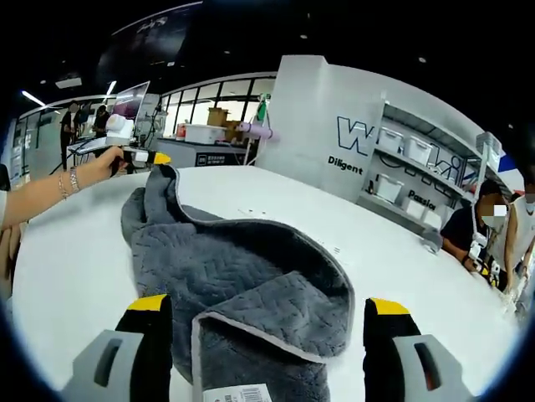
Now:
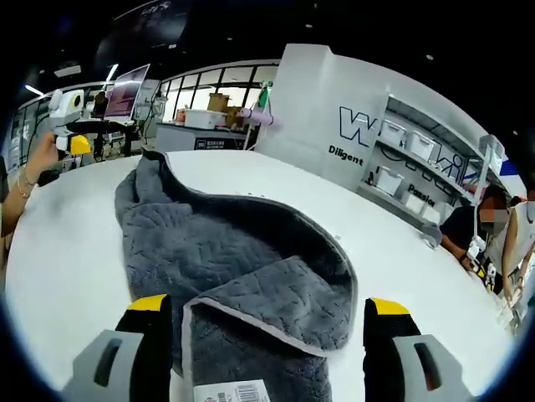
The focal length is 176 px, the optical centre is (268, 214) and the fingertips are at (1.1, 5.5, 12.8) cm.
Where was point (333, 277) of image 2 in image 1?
[331, 290]
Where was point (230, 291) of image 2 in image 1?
[235, 305]
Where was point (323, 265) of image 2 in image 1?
[320, 279]
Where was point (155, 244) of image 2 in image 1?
[164, 263]
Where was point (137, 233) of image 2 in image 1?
[147, 253]
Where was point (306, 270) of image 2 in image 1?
[305, 284]
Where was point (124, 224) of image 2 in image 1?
[133, 243]
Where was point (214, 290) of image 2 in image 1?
[220, 305]
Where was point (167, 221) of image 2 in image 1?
[174, 241]
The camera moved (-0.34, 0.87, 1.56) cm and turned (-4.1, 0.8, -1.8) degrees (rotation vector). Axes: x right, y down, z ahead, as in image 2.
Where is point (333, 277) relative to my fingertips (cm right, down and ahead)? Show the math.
In image 1: (331, 290)
Lens distortion: too large to triangulate
Depth by eye ~ 19.8 cm
Right of the camera ~ 8.2 cm
Down from the camera ~ 7.8 cm
Offset = (right, down, depth) - fingertips = (8.2, 7.8, 19.8) - (1.1, 5.5, 12.8) = (7.1, 2.3, 7.0) cm
If I closed now, would that point be between the fingertips? no
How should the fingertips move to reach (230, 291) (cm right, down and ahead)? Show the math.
In image 1: (235, 305)
Lens distortion: too large to triangulate
Depth by eye ~ 15.0 cm
Right of the camera ~ -3.5 cm
Down from the camera ~ 7.1 cm
Offset = (right, down, depth) - fingertips = (-3.5, 7.1, 15.0) - (1.1, 5.5, 12.8) = (-4.6, 1.6, 2.2) cm
If I closed now, would that point be between the fingertips? no
